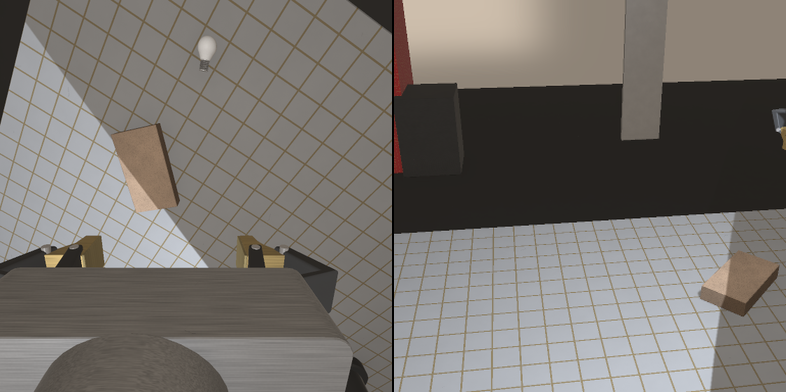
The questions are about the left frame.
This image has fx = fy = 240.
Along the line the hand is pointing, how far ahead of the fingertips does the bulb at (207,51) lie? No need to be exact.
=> 18 centimeters
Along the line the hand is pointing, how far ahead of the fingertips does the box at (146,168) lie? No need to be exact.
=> 21 centimeters
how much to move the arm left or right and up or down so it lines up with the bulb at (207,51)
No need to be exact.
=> Right by 3 centimeters, then up by 16 centimeters
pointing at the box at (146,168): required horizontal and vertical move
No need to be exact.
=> Left by 5 centimeters, then up by 2 centimeters
